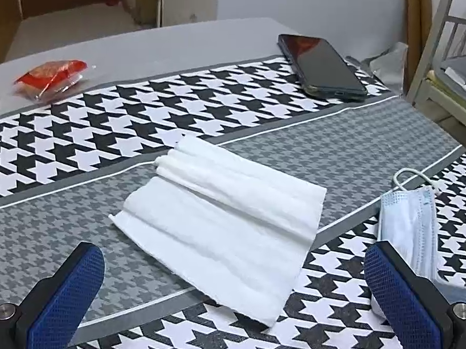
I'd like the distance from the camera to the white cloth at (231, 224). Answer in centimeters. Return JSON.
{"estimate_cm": 19.0}
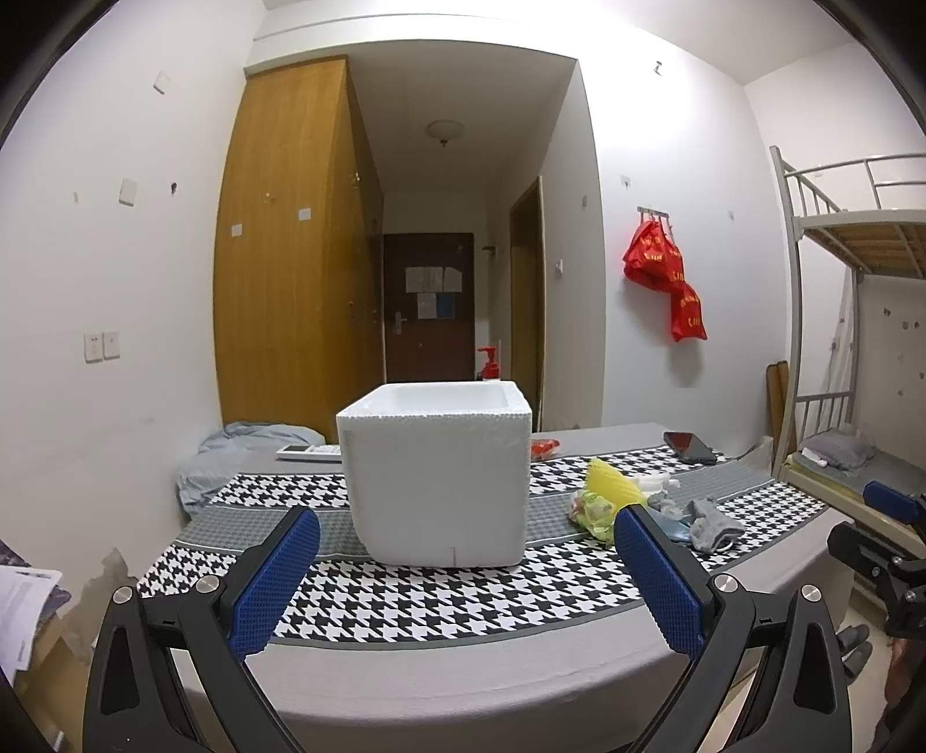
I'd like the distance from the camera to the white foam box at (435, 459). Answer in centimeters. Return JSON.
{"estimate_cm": 31.5}
